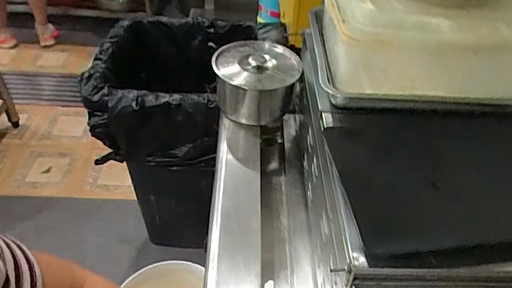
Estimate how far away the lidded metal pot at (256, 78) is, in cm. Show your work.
Endpoints: (212, 69), (302, 69)
Physical size ≈ 18.7 cm
Apparent size = 302 - 212 = 90 px
Focal length ≈ 420 px
Depth = focal length × physical size / apparent size = 420 × 18.7 / 90 = 87.3 cm
